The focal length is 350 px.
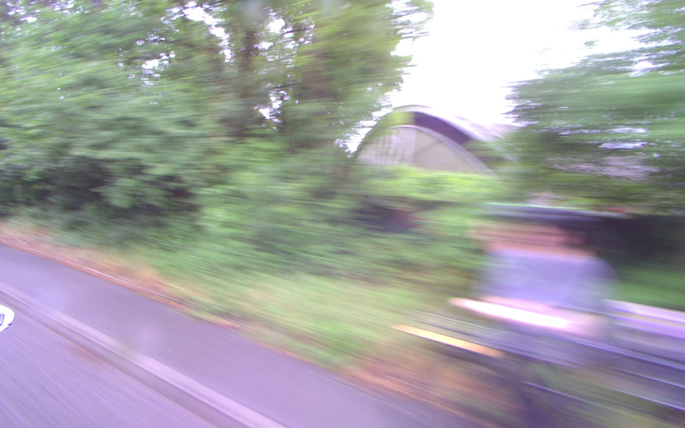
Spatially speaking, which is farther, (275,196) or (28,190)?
(28,190)

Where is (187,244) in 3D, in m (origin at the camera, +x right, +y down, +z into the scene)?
(-2.63, 0.33, 5.92)

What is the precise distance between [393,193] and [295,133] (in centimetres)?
287

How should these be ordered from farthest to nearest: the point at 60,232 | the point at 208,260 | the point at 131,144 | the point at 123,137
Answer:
the point at 60,232 → the point at 123,137 → the point at 131,144 → the point at 208,260

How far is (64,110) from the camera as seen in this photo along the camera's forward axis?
18.2 feet

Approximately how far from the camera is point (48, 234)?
839 cm

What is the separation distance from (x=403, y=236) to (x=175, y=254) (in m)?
4.13

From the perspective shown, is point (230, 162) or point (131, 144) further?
point (230, 162)

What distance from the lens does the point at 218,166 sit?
763 cm

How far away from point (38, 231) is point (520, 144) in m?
10.6

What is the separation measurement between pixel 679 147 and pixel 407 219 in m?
4.56

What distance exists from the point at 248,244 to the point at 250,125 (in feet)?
13.1

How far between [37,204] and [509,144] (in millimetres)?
11897

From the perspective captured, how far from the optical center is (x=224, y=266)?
511 cm

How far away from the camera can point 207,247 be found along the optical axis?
6.10 m

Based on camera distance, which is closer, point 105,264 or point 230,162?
point 105,264

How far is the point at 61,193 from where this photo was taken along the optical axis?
8.98 metres

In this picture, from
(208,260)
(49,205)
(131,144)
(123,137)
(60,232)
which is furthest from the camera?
(49,205)

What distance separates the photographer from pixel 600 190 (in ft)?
17.3

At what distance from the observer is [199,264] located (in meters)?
5.25

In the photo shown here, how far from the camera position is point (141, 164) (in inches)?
244

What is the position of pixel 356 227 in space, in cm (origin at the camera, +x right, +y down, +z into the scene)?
(23, 6, 658)

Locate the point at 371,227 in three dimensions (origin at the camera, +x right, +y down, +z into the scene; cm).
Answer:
(53, 6, 678)
